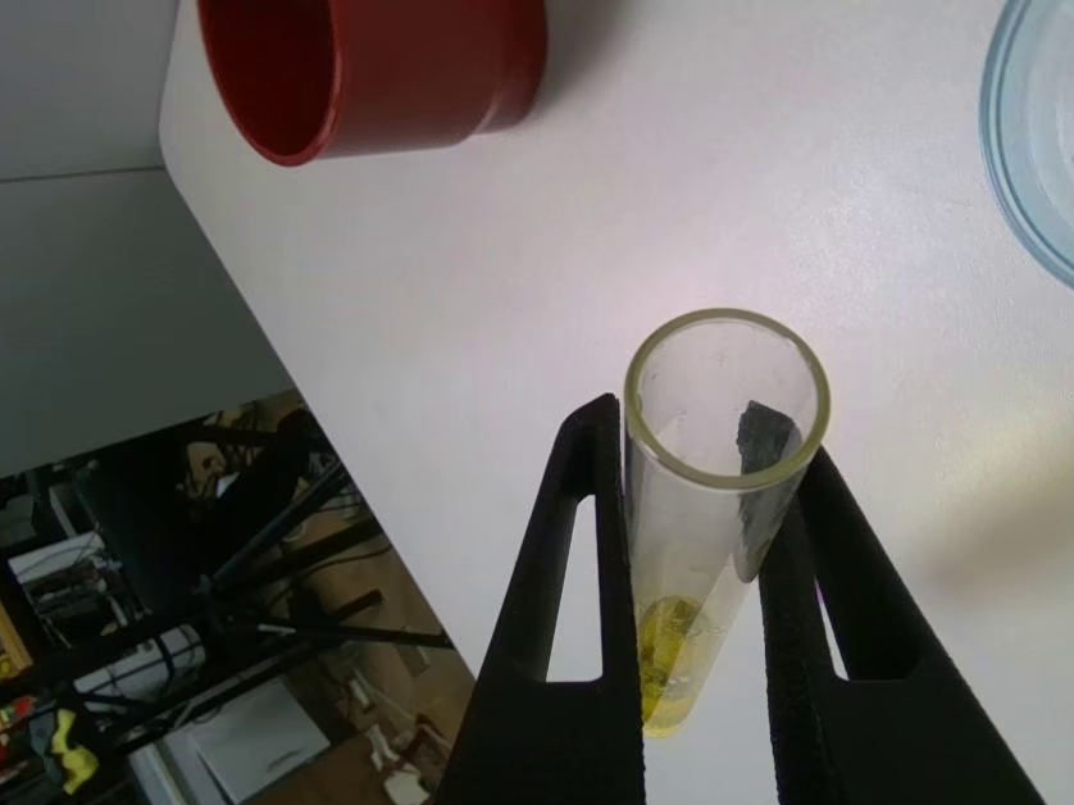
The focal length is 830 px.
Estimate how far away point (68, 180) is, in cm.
50.9
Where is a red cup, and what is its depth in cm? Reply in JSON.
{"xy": [369, 71], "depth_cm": 24.1}
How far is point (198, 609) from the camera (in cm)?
131.8
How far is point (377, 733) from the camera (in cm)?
240.6
